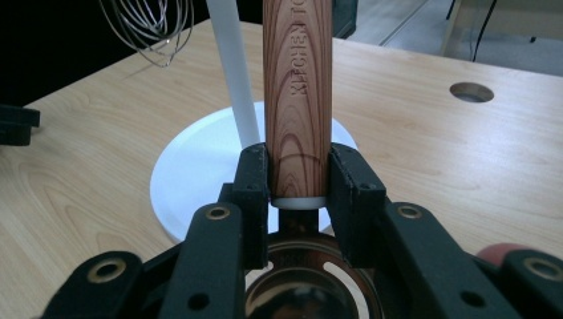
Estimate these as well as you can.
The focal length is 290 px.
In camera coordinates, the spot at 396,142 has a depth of 31 cm.
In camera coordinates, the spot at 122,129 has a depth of 37 cm.
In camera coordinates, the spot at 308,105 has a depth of 10 cm.
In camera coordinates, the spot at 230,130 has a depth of 33 cm.
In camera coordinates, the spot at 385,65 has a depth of 43 cm.
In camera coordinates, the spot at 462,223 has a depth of 23 cm.
